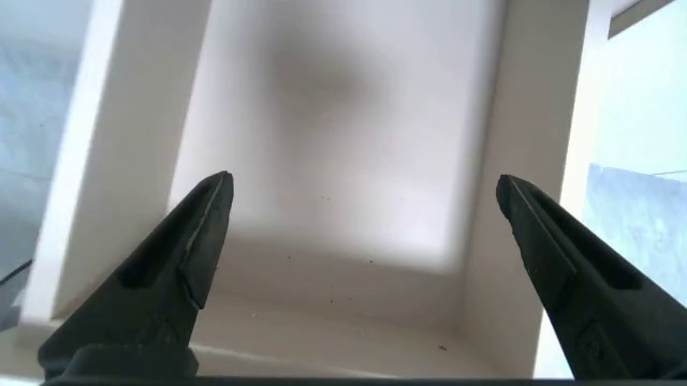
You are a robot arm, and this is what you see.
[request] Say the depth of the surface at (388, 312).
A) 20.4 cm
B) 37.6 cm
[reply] B
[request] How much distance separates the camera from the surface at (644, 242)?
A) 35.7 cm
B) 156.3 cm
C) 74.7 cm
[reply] C
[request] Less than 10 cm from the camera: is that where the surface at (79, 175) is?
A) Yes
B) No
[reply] B
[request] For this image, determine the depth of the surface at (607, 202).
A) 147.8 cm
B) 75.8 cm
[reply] B
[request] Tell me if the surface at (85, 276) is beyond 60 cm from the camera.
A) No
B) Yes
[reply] A
